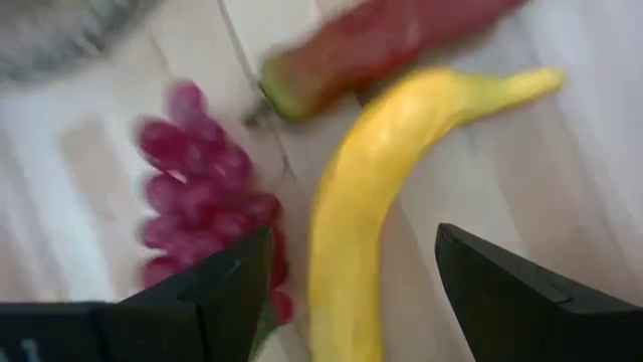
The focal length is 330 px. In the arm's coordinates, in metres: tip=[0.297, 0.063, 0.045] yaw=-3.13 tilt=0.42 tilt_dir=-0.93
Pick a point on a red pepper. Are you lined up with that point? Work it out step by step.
Red pepper: at (382, 40)
Spot straight below the gripper: (368, 230)
Gap right in the image: about 0.006 m
Gap up in the image: about 0.075 m
Image right, in the arm's axes = (cos(yaw), sin(yaw)) = (cos(-3.13), sin(-3.13)) = (-1.000, -0.012)
Image up, in the arm's axes = (-sin(yaw), cos(yaw)) = (0.012, -1.000)
Move = gap right * image right + gap up * image up = 0.006 * (-1.000, -0.012) + 0.075 * (0.012, -1.000) = (-0.005, -0.075) m
Target = tip + move = (0.297, 0.063) + (-0.005, -0.075) = (0.292, -0.012) m
Distance to move = sqrt((-0.005)^2 + (-0.075)^2) = 0.075 m
Lined up (within 0.02 m)? 0.075 >= 0.02, so no
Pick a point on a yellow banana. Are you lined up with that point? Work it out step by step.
Yellow banana: at (372, 201)
Spot straight below the gripper: (368, 230)
Gap right in the image: about 0.002 m
Gap up in the image: about 0.011 m
Image right, in the arm's axes = (cos(yaw), sin(yaw)) = (cos(-3.13), sin(-3.13)) = (-1.000, -0.012)
Image up, in the arm's axes = (-sin(yaw), cos(yaw)) = (0.012, -1.000)
Move = gap right * image right + gap up * image up = 0.002 * (-1.000, -0.012) + 0.011 * (0.012, -1.000) = (-0.002, -0.011) m
Target = tip + move = (0.297, 0.063) + (-0.002, -0.011) = (0.295, 0.052) m
Distance to move = sqrt((-0.002)^2 + (-0.011)^2) = 0.011 m
Lined up (within 0.02 m)? 0.011 < 0.02, so yes
